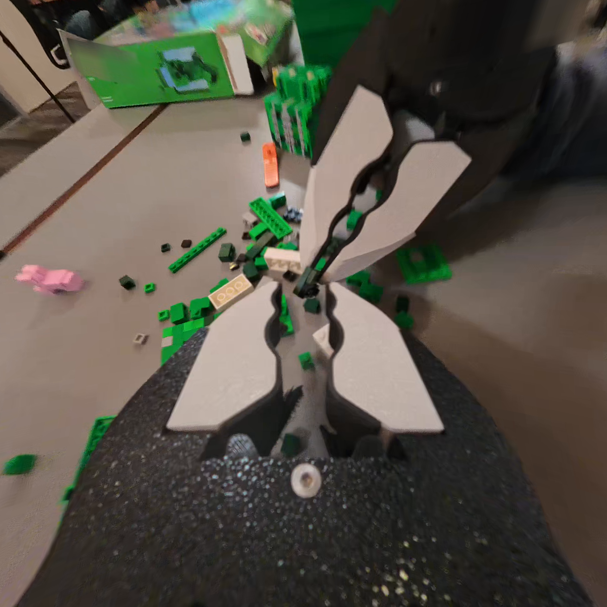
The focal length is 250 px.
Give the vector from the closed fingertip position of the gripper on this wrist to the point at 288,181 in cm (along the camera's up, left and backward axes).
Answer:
(12.4, 1.6, -13.5)

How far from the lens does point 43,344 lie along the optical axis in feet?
0.690

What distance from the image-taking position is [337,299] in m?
0.111

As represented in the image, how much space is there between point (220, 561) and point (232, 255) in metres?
0.213

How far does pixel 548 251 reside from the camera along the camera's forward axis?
0.188 m

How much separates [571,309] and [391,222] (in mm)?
141

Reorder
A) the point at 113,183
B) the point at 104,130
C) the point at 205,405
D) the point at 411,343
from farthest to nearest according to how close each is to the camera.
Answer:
the point at 104,130, the point at 113,183, the point at 411,343, the point at 205,405

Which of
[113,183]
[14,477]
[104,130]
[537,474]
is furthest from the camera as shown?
[104,130]

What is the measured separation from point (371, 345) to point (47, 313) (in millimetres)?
289

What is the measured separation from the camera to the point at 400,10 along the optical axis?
0.112m

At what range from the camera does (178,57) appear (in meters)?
0.381

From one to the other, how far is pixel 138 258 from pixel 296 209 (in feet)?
0.529

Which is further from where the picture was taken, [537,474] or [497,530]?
[537,474]

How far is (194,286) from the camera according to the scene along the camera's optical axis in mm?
221

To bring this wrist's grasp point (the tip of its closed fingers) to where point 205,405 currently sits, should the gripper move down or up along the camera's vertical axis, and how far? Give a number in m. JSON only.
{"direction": "down", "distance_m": 0.036}

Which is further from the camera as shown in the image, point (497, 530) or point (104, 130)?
point (104, 130)

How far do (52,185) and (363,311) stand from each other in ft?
1.567

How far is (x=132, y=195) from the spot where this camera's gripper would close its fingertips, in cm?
29.3

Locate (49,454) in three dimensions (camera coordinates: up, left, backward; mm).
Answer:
(-97, 163, -163)

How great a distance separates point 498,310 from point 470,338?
0.099ft

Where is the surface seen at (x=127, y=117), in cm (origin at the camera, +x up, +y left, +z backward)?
(32.1, 30.4, -43.9)

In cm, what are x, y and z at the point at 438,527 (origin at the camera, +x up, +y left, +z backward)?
(-3.8, -2.3, -4.4)

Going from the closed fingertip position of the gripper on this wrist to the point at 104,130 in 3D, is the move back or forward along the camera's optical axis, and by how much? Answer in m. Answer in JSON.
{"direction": "forward", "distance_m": 0.281}

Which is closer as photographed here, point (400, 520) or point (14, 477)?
point (400, 520)

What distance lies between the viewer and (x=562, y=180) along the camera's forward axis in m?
0.220

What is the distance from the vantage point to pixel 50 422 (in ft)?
0.572

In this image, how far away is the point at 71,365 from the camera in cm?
19.6
